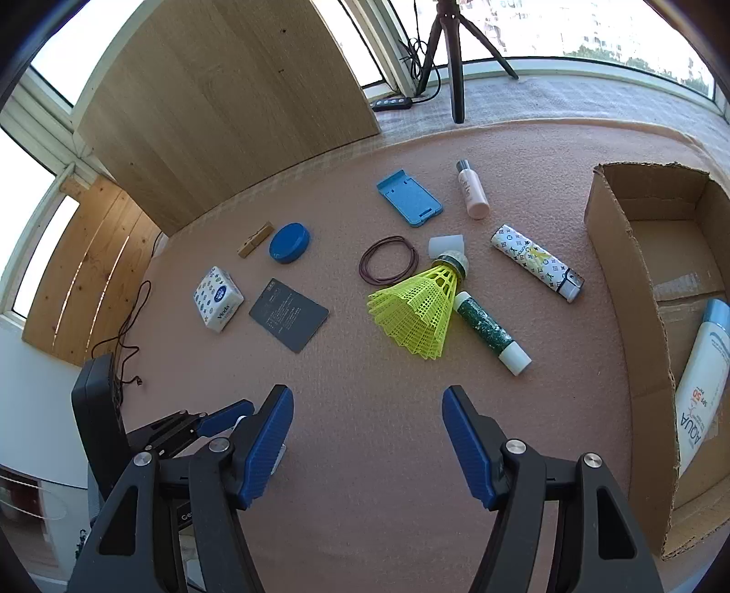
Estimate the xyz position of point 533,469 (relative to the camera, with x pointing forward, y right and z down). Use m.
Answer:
(0.060, 0.047, 0.043)

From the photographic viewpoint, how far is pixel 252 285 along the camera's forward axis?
0.31 meters

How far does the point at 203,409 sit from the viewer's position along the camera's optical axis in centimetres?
27.1

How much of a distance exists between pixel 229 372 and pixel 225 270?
15.2 centimetres

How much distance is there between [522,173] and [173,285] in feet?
1.78

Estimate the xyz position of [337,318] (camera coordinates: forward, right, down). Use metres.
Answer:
(0.240, -0.025, 0.002)

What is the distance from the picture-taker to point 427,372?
0.629 ft

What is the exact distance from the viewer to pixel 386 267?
0.783 ft

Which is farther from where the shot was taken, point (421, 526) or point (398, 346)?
point (398, 346)

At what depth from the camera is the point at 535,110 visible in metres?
0.24

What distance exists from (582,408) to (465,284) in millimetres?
126

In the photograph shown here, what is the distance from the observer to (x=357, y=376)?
21.2 centimetres

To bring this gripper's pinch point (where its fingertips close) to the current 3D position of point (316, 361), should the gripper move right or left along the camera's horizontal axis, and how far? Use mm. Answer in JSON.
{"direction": "left", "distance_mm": 43}

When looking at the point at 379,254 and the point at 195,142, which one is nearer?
the point at 379,254

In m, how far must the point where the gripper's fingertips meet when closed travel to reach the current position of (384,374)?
0.08

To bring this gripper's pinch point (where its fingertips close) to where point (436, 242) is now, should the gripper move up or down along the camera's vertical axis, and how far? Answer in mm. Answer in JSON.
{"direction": "up", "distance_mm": 95}

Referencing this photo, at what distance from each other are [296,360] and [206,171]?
398mm

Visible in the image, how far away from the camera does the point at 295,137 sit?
1.130 feet

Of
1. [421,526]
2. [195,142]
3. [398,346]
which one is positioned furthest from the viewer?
[195,142]

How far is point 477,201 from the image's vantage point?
20.3 cm

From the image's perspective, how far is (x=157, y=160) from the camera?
1.172 feet

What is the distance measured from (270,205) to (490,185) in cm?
29.0

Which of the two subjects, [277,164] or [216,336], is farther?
[277,164]

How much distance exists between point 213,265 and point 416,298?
1.116 feet

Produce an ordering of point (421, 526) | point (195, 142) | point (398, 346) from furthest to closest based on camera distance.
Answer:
point (195, 142), point (398, 346), point (421, 526)

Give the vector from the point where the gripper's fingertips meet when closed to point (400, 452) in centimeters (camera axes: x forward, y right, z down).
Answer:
(4.8, 2.2, 5.6)

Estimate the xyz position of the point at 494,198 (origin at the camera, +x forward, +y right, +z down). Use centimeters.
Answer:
(22.0, 11.5, -10.7)
